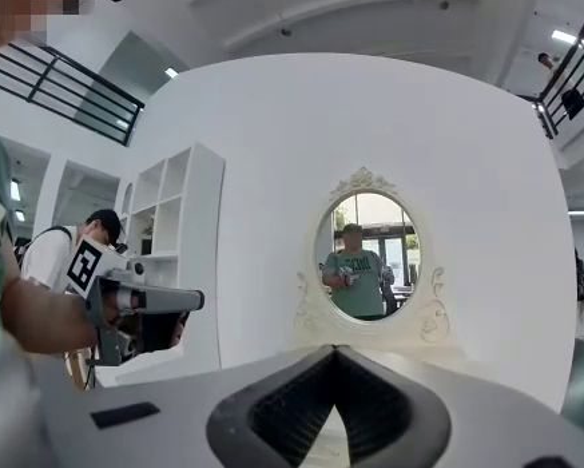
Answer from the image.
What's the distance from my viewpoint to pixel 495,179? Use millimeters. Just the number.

469

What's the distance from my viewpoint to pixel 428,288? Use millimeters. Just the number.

505

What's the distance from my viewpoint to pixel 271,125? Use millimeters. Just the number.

912

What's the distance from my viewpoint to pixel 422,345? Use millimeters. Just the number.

475

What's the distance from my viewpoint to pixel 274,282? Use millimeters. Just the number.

745

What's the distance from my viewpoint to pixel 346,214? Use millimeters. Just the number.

693

